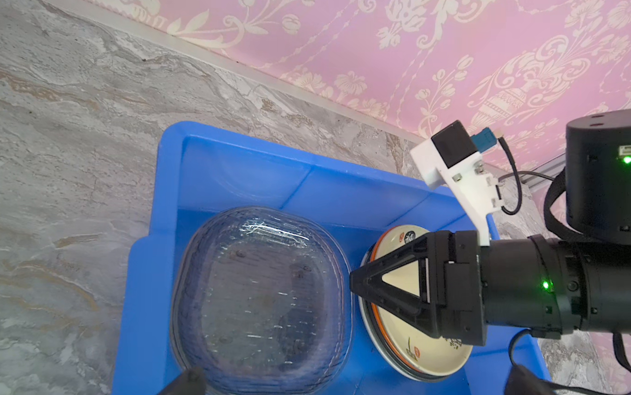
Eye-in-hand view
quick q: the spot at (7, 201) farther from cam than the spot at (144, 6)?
no

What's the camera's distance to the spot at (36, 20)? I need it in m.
0.31 meters

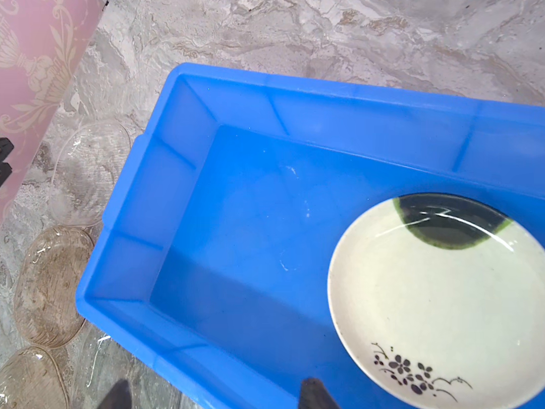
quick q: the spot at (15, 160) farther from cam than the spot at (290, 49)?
yes

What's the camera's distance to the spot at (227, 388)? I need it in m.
0.25 meters

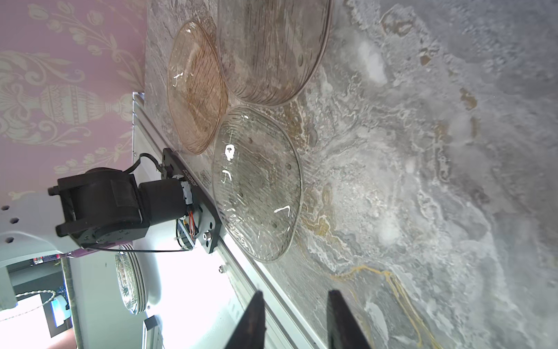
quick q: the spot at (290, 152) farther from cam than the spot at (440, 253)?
yes

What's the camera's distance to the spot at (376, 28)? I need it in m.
0.15 meters

